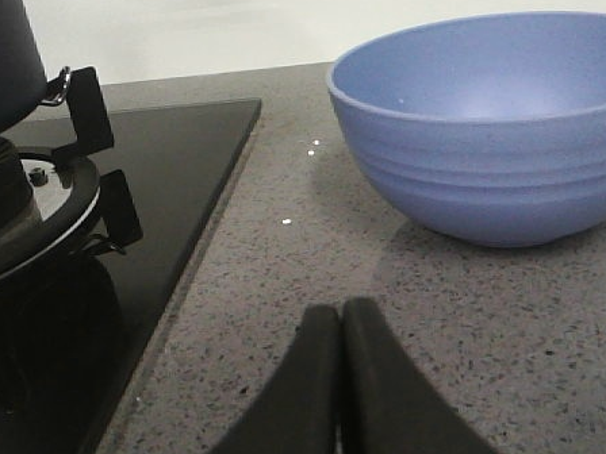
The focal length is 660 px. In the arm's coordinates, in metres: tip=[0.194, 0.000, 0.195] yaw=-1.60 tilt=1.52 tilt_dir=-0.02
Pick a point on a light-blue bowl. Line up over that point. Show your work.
Light-blue bowl: at (510, 130)
Spot straight below the gripper: below the picture
Offset right in the picture ~ 0.055 m
Offset up in the picture ~ 0.104 m
Picture right, in the arm's axes = (cos(yaw), sin(yaw)) = (cos(-1.60), sin(-1.60)) = (-0.029, -1.000)
Picture up, in the arm's axes = (-sin(yaw), cos(yaw)) = (1.000, -0.029)
Move = offset right * picture right + offset up * picture up = 0.055 * (-0.029, -1.000) + 0.104 * (1.000, -0.029) = (0.102, -0.058) m
New position = tip + move = (0.194, 0.000) + (0.102, -0.058) = (0.296, -0.058) m
Length of the move = sqrt(0.102**2 + (-0.058)**2) = 0.117 m
Already lined up (within 0.02 m)? 0.117 >= 0.02, so no
